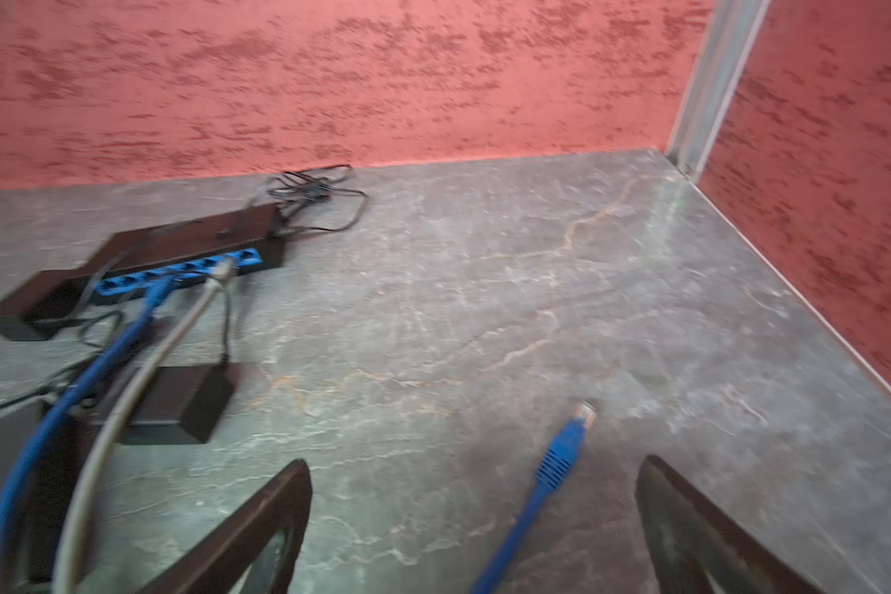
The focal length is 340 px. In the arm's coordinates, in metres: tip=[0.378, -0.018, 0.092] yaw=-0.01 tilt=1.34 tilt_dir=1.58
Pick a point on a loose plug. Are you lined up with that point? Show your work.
Loose plug: pixel (570, 437)
Where the gripper would land if it went straight down: (480, 560)
Gap right in the picture ≈ 0.049 m
Gap up in the picture ≈ 0.045 m
Picture right, in the arm's axes = (cos(yaw), sin(yaw)) = (cos(-0.01), sin(-0.01)) = (1.000, -0.010)
Picture up, in the arm's axes = (-sin(yaw), cos(yaw)) = (0.010, 1.000)
Move = gap right × picture right + gap up × picture up = 0.049 × (1.000, -0.010) + 0.045 × (0.010, 1.000) = (0.049, 0.045) m
New position = tip + move = (0.378, -0.018) + (0.049, 0.045) = (0.427, 0.027) m
Distance to move = √(0.049² + 0.045²) = 0.067 m
Lined up (within 0.02 m)? 0.067 ≥ 0.02, so no
